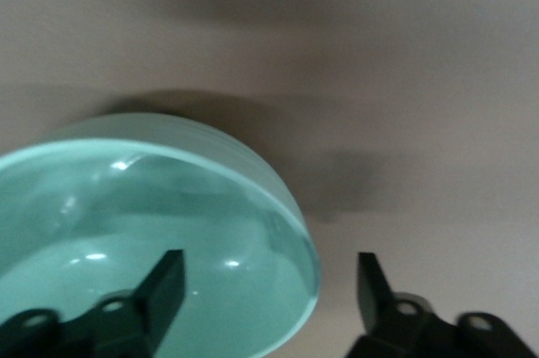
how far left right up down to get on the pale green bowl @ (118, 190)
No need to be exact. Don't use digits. seven centimetres left, then three centimetres up
